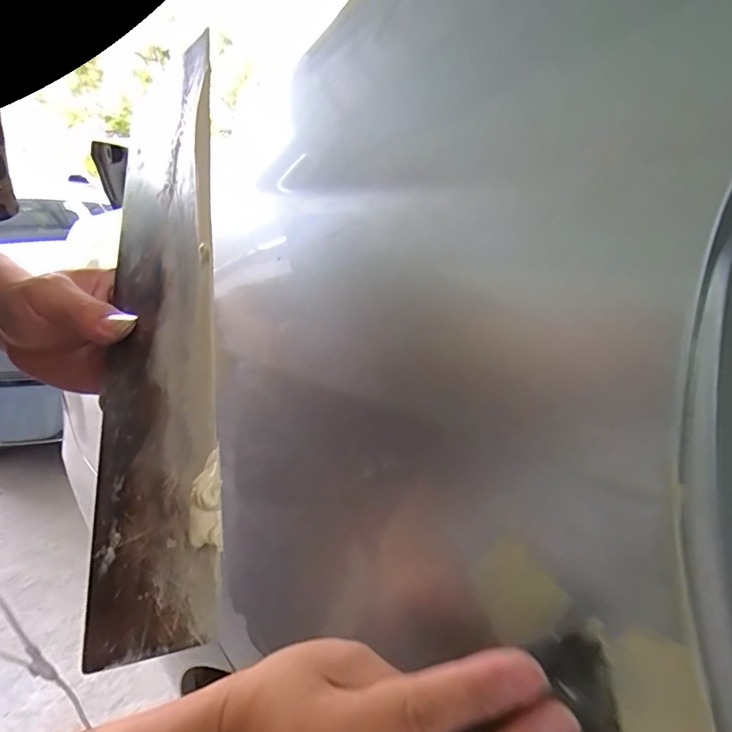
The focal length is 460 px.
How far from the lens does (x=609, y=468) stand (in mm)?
176

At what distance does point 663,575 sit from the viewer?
0.16m

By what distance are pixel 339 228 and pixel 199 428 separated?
229mm

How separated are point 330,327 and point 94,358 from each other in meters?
0.18

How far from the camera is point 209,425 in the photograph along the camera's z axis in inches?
7.35

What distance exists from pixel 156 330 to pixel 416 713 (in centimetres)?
20.2

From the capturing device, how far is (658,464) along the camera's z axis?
0.547 feet

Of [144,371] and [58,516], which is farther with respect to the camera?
[58,516]

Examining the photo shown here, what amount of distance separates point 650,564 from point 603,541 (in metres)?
0.02

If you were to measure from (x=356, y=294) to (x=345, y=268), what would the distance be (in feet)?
0.07

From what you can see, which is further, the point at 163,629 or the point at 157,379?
the point at 157,379

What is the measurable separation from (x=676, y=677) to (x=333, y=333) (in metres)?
0.30

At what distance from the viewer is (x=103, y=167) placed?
2.809 ft

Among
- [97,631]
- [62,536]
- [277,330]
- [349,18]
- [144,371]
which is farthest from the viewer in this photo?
[62,536]

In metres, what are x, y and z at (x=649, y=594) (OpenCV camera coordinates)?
(0.102, 0.082, 0.166)

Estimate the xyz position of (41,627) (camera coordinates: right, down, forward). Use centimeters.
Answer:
(-79.2, 63.8, 113.0)

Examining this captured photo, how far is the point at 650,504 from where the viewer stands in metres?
0.16

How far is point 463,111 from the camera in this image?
0.25 metres

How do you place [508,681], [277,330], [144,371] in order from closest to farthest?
[508,681], [144,371], [277,330]

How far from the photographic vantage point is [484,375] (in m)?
0.30

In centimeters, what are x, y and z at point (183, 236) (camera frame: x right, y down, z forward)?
(-9.6, -6.8, 24.4)

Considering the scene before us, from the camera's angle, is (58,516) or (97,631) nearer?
(97,631)

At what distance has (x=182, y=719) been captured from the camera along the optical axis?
0.717 ft
